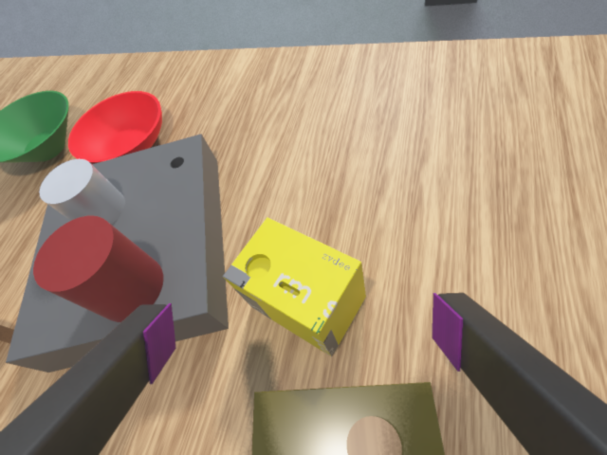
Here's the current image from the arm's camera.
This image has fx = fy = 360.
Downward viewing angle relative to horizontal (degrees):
57
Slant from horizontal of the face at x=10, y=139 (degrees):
48
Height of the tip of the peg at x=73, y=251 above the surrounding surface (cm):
5.8
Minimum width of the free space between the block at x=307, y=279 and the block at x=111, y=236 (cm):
1.9
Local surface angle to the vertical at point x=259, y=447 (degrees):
90
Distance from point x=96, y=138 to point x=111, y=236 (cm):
25.1
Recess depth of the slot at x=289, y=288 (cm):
0.8
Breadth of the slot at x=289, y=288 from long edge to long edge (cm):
0.4
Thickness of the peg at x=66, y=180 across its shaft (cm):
4.3
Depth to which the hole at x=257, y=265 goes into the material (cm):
0.6
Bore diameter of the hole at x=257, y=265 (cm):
1.7
